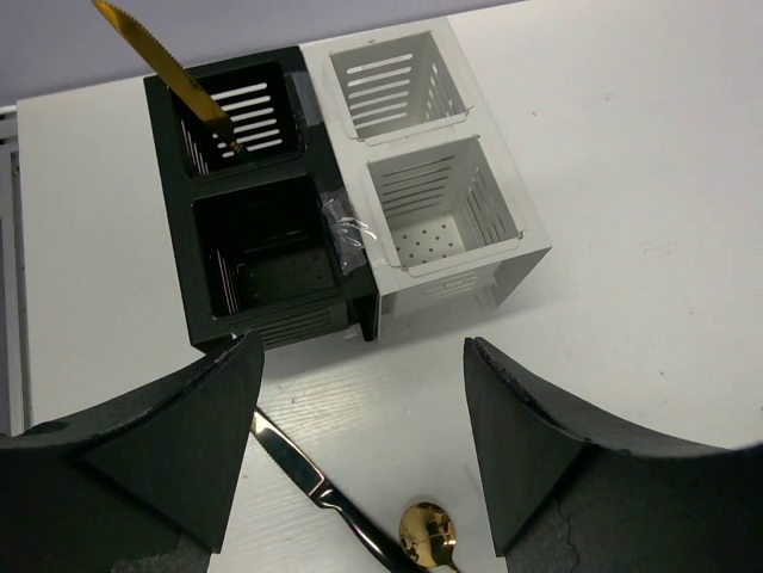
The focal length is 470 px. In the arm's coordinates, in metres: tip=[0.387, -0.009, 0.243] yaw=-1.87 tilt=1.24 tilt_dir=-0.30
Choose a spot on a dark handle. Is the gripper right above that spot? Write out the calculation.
Dark handle: pixel (361, 525)
Spot straight below the gripper: (369, 416)
Error right in the picture: about -0.004 m
Error up in the picture: about -0.079 m
Picture right, in the arm's axes = (cos(yaw), sin(yaw)) = (cos(-1.87), sin(-1.87)) = (-0.295, -0.956)
Picture up, in the arm's axes = (-sin(yaw), cos(yaw)) = (0.956, -0.295)
Move = error right * picture right + error up * picture up = -0.004 * (-0.295, -0.956) + (-0.079) * (0.956, -0.295) = (-0.074, 0.027) m
Goal = tip + move = (0.387, -0.009) + (-0.074, 0.027) = (0.313, 0.018) m
Length of the move = sqrt((-0.074)^2 + 0.027^2) = 0.079 m
Lined up (within 0.02 m)? 0.079 >= 0.02, so no
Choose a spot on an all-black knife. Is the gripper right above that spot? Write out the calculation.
All-black knife: pixel (316, 478)
Spot straight below the gripper: (369, 416)
Error right in the picture: about -0.039 m
Error up in the picture: about -0.047 m
Picture right, in the arm's axes = (cos(yaw), sin(yaw)) = (cos(-1.87), sin(-1.87)) = (-0.295, -0.956)
Picture up, in the arm's axes = (-sin(yaw), cos(yaw)) = (0.956, -0.295)
Move = error right * picture right + error up * picture up = -0.039 * (-0.295, -0.956) + (-0.047) * (0.956, -0.295) = (-0.033, 0.051) m
Goal = tip + move = (0.387, -0.009) + (-0.033, 0.051) = (0.354, 0.042) m
Length of the move = sqrt((-0.033)^2 + 0.051^2) = 0.061 m
Lined up (within 0.02 m)? 0.061 >= 0.02, so no
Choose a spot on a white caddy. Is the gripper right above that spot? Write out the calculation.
White caddy: pixel (435, 209)
Spot straight below the gripper: (369, 416)
Error right in the picture: about 0.051 m
Error up in the picture: about 0.161 m
Picture right, in the arm's axes = (cos(yaw), sin(yaw)) = (cos(-1.87), sin(-1.87)) = (-0.295, -0.956)
Picture up, in the arm's axes = (-sin(yaw), cos(yaw)) = (0.956, -0.295)
Move = error right * picture right + error up * picture up = 0.051 * (-0.295, -0.956) + 0.161 * (0.956, -0.295) = (0.139, -0.096) m
Goal = tip + move = (0.387, -0.009) + (0.139, -0.096) = (0.526, -0.105) m
Length of the move = sqrt(0.139^2 + (-0.096)^2) = 0.169 m
Lined up (within 0.02 m)? 0.169 >= 0.02, so no
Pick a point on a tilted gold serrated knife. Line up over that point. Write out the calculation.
Tilted gold serrated knife: pixel (161, 60)
Spot straight below the gripper: (369, 416)
Error right in the picture: about -0.127 m
Error up in the picture: about 0.188 m
Picture right, in the arm's axes = (cos(yaw), sin(yaw)) = (cos(-1.87), sin(-1.87)) = (-0.295, -0.956)
Picture up, in the arm's axes = (-sin(yaw), cos(yaw)) = (0.956, -0.295)
Move = error right * picture right + error up * picture up = -0.127 * (-0.295, -0.956) + 0.188 * (0.956, -0.295) = (0.217, 0.066) m
Goal = tip + move = (0.387, -0.009) + (0.217, 0.066) = (0.604, 0.057) m
Length of the move = sqrt(0.217^2 + 0.066^2) = 0.227 m
Already lined up (within 0.02 m)? 0.227 >= 0.02, so no
